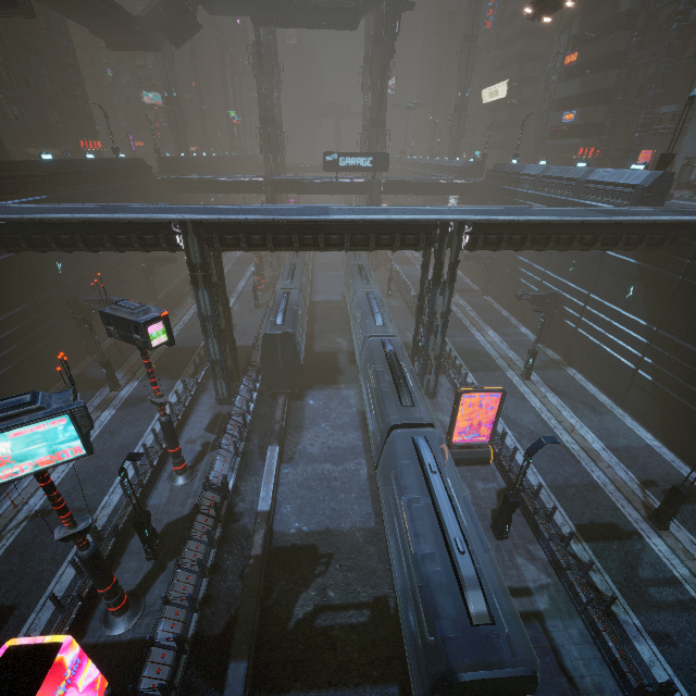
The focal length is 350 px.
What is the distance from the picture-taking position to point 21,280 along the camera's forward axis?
2262 centimetres

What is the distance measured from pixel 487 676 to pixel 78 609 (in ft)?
44.4

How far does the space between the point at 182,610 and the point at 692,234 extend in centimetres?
2962

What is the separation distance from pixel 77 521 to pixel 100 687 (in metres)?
4.75

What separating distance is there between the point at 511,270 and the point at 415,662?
35298mm

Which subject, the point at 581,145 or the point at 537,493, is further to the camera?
the point at 581,145

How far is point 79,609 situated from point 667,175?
121 feet

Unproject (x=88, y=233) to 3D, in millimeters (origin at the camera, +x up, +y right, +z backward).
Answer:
(5857, -13241, -17766)

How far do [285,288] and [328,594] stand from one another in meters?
22.0

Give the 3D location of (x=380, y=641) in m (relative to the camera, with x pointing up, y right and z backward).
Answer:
(-10.99, 1.20, -13.05)

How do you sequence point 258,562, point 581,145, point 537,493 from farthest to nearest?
1. point 581,145
2. point 537,493
3. point 258,562

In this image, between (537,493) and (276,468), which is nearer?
(537,493)

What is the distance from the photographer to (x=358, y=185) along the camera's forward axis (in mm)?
44375

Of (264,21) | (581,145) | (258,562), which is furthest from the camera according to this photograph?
(581,145)

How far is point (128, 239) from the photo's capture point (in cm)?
1745

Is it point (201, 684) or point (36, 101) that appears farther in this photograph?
point (36, 101)

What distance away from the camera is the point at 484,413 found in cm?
2216

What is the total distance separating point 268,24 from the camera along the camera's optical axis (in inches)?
1617

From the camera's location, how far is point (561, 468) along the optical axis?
19.0 meters

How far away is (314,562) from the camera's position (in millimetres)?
15516

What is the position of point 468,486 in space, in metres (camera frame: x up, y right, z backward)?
(-7.12, 6.17, -17.88)

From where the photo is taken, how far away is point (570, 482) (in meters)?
18.2

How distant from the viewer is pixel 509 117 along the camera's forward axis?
58.7 meters
